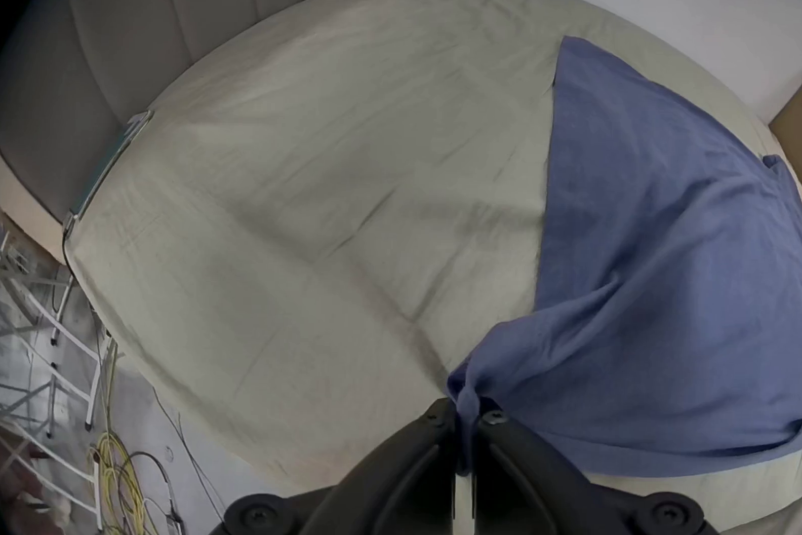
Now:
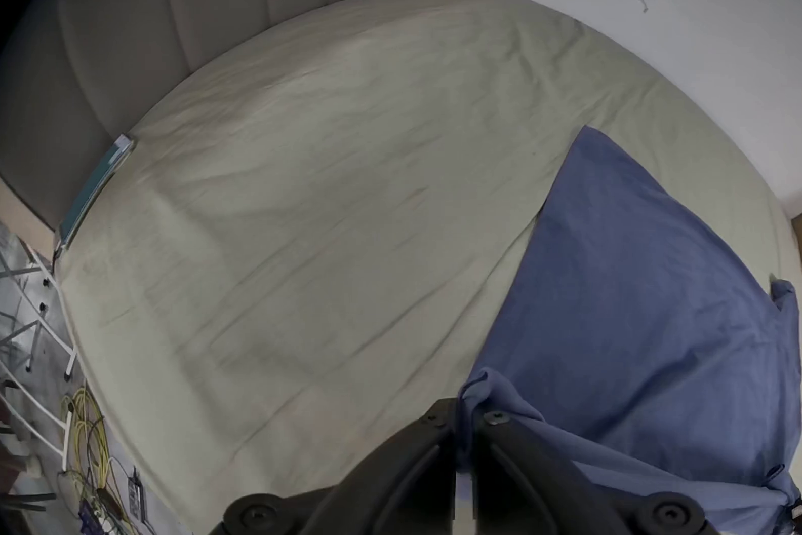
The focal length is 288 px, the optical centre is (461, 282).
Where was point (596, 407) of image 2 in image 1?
[661, 205]
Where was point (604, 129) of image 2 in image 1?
[582, 36]
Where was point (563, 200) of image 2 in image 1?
[569, 77]
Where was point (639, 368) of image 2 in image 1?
[680, 181]
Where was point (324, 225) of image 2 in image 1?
[379, 96]
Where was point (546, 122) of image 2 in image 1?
[534, 37]
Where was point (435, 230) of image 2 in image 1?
[478, 90]
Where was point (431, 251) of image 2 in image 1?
[480, 101]
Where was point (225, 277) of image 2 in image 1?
[284, 146]
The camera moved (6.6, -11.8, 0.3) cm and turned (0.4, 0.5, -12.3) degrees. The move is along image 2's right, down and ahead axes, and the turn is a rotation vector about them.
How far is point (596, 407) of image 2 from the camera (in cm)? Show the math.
Match in image 1: (661, 205)
Lens distortion: too large to triangulate
Estimated depth ≈ 18.6 cm
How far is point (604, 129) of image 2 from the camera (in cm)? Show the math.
Match in image 1: (582, 36)
Lens distortion: too large to triangulate
Estimated depth ≈ 31.8 cm
